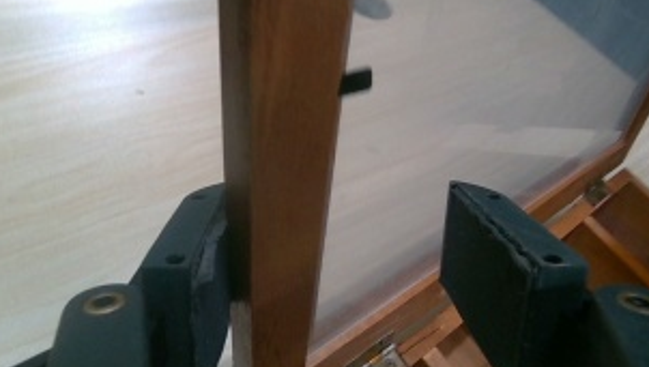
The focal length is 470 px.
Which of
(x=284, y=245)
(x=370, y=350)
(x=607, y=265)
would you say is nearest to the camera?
(x=284, y=245)

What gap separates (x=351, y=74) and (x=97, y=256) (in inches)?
6.21

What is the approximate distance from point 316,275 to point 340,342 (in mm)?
43

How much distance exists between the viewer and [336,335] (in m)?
0.13

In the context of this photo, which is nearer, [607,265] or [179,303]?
[179,303]

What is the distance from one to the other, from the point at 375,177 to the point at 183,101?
0.19m

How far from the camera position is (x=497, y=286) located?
0.08m

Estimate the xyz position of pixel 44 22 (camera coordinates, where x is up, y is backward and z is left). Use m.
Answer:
(0.093, -0.257, 0.161)

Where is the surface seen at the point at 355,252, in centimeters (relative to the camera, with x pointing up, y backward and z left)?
(-1.6, -11.1, -0.7)

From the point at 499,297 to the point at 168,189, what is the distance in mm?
179

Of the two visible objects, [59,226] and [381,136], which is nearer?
[381,136]

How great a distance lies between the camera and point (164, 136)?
0.787 ft

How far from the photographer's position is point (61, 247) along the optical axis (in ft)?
0.61

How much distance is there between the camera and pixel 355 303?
13.0 cm

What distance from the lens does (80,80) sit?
0.24 metres

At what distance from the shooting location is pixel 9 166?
19.9 centimetres

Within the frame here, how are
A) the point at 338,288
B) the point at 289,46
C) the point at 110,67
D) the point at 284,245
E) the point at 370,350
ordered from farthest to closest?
the point at 110,67 > the point at 370,350 > the point at 338,288 > the point at 284,245 > the point at 289,46

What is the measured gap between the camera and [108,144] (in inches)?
8.83

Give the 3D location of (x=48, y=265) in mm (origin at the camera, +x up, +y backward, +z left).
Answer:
(-33, -180, 111)

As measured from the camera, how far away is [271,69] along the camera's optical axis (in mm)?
62

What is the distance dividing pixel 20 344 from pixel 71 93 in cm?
13.2

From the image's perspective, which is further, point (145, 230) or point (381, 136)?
point (145, 230)

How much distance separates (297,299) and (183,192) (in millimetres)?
146
